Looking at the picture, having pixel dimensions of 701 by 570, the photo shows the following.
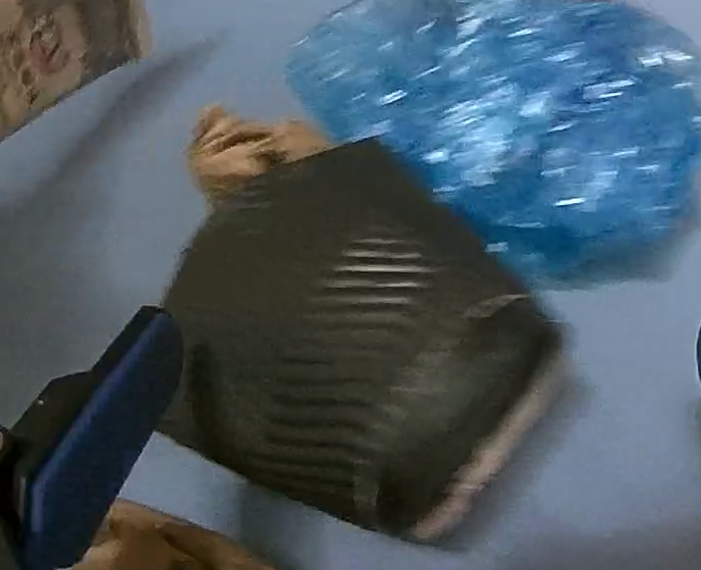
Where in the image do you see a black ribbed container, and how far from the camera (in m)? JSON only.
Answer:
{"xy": [351, 332], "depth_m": 0.106}

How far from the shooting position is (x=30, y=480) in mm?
71

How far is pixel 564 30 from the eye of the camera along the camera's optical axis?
0.529 feet

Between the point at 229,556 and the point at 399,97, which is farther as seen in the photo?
the point at 399,97

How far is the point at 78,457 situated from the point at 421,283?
6.2cm

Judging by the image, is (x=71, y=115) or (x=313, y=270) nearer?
(x=313, y=270)

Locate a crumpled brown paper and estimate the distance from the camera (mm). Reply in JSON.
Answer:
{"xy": [237, 142], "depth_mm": 155}

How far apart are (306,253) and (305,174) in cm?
2.5

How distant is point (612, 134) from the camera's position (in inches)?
5.86

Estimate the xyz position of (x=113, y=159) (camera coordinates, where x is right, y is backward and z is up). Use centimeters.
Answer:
(-8.6, -21.2, 4.1)

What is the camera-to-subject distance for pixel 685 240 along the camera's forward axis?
170mm

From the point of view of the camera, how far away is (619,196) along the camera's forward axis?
14.8 cm

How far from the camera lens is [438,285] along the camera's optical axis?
0.347 ft

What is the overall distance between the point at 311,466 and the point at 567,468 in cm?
6.8

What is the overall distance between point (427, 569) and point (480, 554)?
0.01 meters

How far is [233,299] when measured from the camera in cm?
12.1

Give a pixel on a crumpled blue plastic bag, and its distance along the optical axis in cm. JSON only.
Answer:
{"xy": [505, 118], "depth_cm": 15.5}

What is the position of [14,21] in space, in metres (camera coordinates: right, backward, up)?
(-0.104, -0.157, 0.071)

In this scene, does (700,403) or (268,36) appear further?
(268,36)

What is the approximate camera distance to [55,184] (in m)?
0.21
